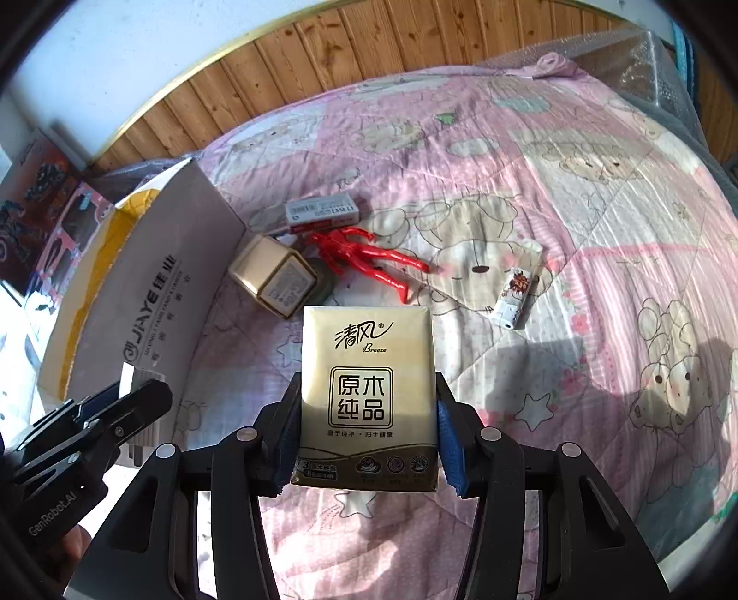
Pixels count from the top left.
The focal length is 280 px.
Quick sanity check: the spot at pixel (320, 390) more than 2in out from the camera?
Yes.

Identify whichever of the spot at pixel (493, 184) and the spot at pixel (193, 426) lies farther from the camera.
The spot at pixel (493, 184).

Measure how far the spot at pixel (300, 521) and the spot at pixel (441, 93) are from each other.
24.2in.

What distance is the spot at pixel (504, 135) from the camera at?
11.5in.

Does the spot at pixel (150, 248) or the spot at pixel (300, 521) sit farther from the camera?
The spot at pixel (150, 248).

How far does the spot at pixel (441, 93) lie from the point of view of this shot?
15.6in.

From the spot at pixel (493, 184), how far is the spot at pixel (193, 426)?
14.8in.

